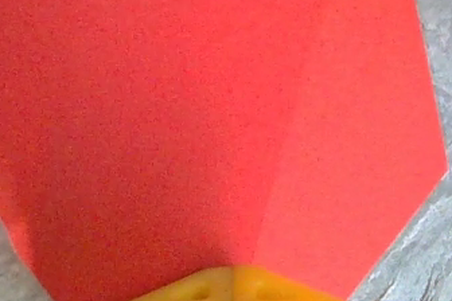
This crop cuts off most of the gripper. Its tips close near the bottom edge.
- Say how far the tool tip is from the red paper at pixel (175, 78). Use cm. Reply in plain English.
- From the fingertips, the distance to the red paper at pixel (175, 78) comes to 4.1 cm.
